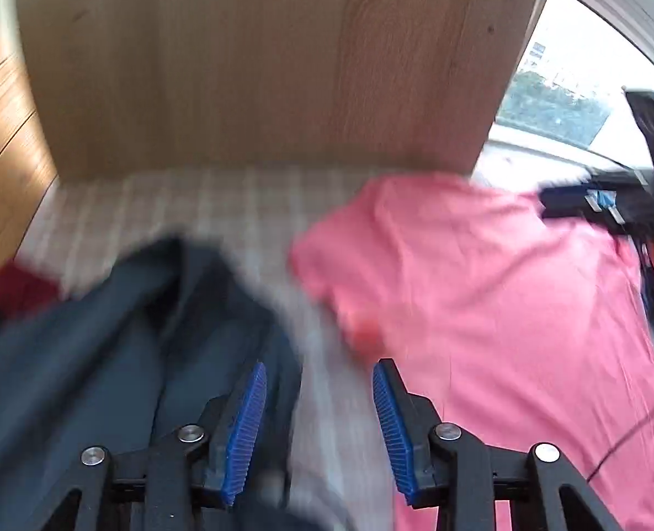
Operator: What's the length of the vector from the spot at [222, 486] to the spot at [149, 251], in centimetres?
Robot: 21.0 cm
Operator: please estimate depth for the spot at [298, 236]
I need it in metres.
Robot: 0.325 m
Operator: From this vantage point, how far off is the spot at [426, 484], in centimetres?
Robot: 6.0 cm
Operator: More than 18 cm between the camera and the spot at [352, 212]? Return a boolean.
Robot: True
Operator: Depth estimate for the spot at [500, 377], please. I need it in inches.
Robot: 10.5 in
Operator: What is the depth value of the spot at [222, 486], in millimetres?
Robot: 59 mm
